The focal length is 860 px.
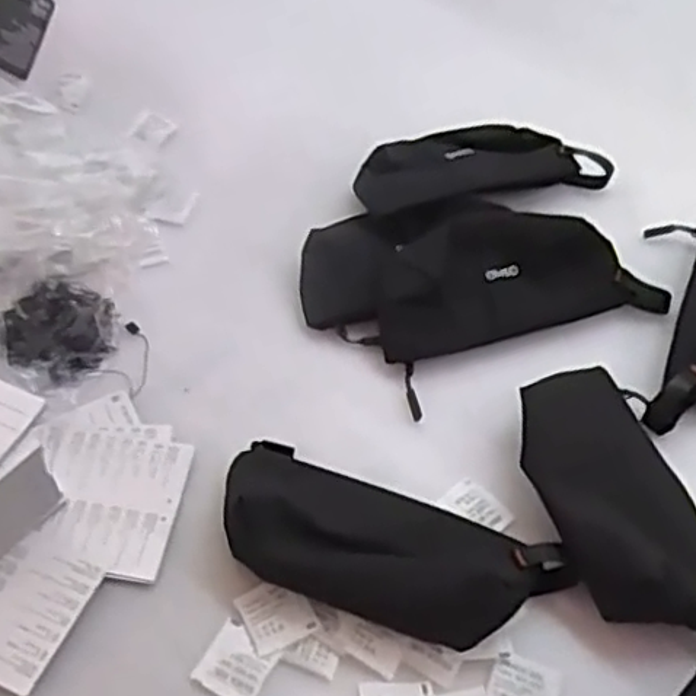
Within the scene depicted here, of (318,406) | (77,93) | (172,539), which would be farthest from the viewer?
(77,93)

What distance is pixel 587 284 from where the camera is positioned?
673mm

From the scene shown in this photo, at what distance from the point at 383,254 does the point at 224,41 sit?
802 millimetres

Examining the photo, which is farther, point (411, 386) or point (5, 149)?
point (5, 149)

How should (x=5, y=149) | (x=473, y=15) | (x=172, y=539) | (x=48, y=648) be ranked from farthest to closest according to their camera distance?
(x=473, y=15)
(x=5, y=149)
(x=172, y=539)
(x=48, y=648)

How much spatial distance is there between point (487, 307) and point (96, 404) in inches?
11.65

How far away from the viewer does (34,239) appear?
643mm

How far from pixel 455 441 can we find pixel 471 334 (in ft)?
0.327

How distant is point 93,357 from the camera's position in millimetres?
618

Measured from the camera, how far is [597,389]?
620 millimetres

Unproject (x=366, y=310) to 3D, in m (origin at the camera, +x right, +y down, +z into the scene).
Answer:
(0.013, -0.027, 0.647)

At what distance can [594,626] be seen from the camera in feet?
1.722

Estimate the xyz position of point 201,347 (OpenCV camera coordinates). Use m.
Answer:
(-0.110, 0.000, 0.644)

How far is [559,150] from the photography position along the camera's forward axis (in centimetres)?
76.6

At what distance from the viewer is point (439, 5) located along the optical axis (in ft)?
4.202

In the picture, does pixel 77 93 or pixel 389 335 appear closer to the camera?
pixel 389 335

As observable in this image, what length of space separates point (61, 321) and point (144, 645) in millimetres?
240

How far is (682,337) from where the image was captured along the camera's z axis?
2.081ft

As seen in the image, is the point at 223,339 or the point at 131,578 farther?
the point at 223,339

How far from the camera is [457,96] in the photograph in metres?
1.367

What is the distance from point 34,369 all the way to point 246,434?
0.540 ft

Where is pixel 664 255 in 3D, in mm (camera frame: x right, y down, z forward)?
(257, -74, 736)

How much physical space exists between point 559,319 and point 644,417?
10.3cm
